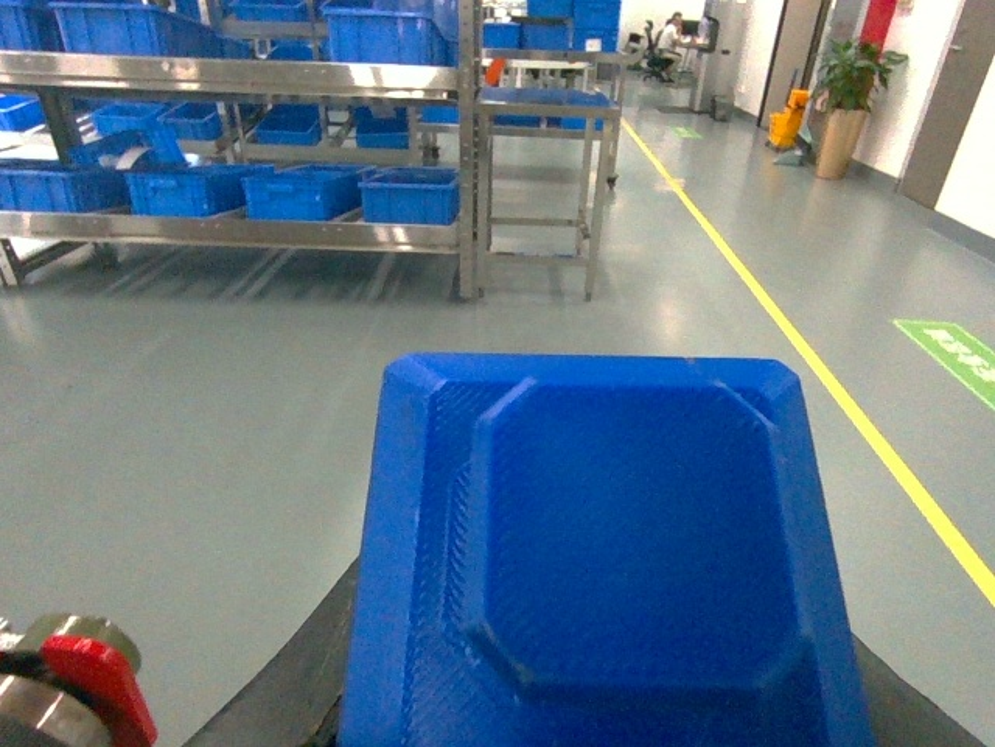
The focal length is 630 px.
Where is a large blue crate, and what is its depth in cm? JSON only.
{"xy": [395, 187], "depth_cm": 235.8}
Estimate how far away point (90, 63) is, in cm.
210.4
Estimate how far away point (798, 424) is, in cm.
6.7
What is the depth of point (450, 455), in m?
0.063
